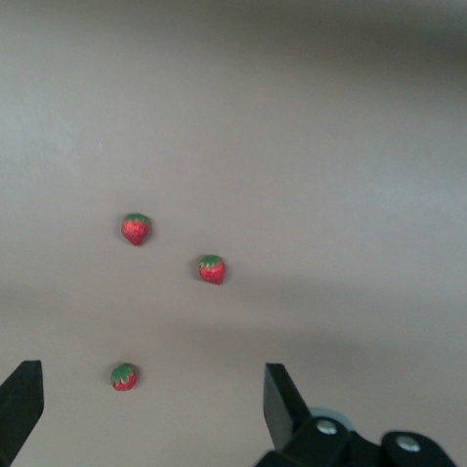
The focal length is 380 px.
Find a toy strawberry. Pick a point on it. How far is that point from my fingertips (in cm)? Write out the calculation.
Where the fingertips would meet: at (157, 371), depth: about 16.4 cm
Toy strawberry: at (124, 374), depth: about 45.7 cm
Ahead = object depth - fingertip depth = 45.7 - 16.4 = 29.3 cm
Right of the fingertips: about -5.9 cm
Down from the fingertips: about 11.1 cm
Distance = sqrt(ahead^2 + right^2 + down^2) = sqrt(29.3^2 + (-5.9)^2 + 11.1^2) = 31.9 cm
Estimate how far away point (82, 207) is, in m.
0.459
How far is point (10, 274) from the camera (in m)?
0.466
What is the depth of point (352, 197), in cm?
45.7
